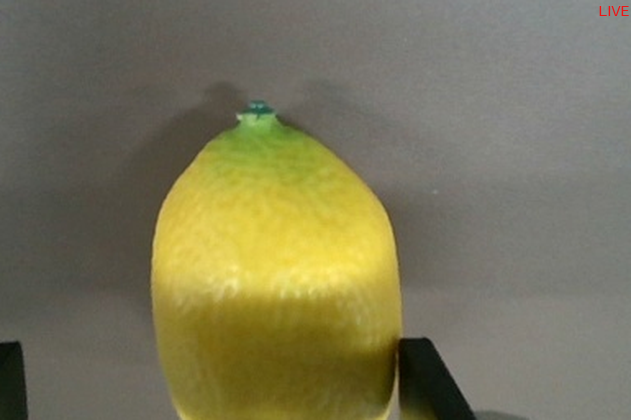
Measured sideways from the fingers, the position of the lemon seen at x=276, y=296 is 1.5 cm right.
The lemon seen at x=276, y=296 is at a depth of 12.7 cm.
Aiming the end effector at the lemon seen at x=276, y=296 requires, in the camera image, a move up.
